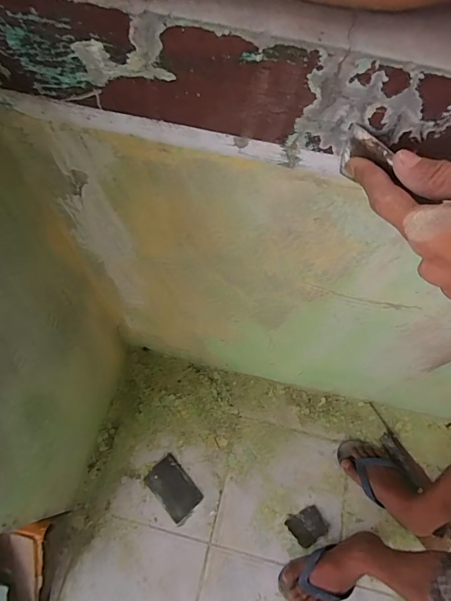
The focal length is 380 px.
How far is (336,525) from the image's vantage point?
2.983ft

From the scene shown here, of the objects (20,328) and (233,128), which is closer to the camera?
(233,128)

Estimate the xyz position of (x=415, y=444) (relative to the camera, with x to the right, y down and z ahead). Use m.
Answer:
(0.503, 0.382, 1.005)

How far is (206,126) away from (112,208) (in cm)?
23.8

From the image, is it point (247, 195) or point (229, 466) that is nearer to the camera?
point (247, 195)

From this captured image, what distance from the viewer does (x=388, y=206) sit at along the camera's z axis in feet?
0.776

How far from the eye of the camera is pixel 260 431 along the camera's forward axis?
1000 millimetres

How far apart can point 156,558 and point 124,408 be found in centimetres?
34.9

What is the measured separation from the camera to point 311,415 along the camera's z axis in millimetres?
1026

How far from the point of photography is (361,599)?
850 mm

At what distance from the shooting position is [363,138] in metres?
0.260

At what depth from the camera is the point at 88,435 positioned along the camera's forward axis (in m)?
0.945

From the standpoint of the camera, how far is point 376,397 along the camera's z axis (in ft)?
3.258

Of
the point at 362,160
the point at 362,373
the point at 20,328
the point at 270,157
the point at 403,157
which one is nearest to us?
the point at 403,157

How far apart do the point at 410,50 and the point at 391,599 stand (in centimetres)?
106.5

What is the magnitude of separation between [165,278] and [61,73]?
380 millimetres

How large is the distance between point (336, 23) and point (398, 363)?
2.204 feet

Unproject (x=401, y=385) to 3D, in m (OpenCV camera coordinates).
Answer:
(0.403, 0.193, 0.866)

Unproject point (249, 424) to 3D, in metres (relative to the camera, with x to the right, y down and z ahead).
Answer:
(0.063, 0.329, 1.005)

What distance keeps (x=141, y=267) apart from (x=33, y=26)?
1.275ft

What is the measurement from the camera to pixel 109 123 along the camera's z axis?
0.312 metres

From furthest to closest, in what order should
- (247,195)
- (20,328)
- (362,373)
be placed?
(362,373), (20,328), (247,195)

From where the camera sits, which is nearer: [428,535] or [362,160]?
[362,160]
